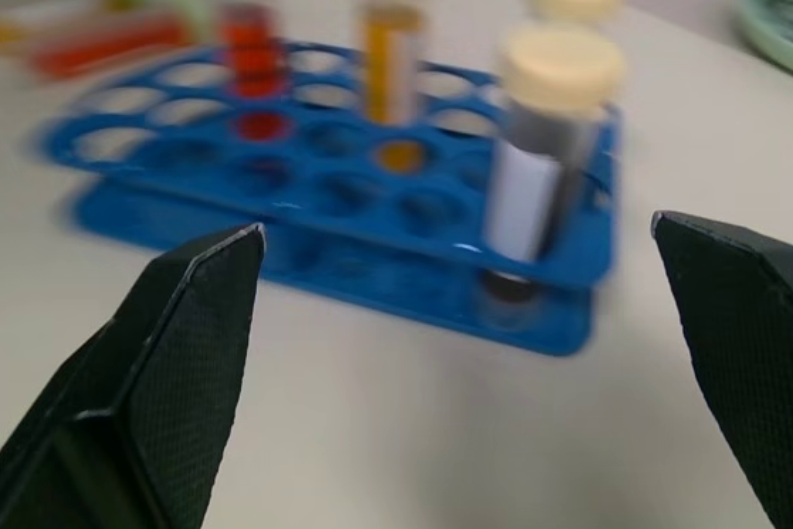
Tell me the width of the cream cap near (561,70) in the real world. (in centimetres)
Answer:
Roughly 4 cm.
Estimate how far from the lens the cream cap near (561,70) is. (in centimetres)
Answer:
16 cm.
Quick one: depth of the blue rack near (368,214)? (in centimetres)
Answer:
It's roughly 22 cm from the lens.
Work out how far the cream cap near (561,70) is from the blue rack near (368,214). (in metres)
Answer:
Looks like 0.09 m.
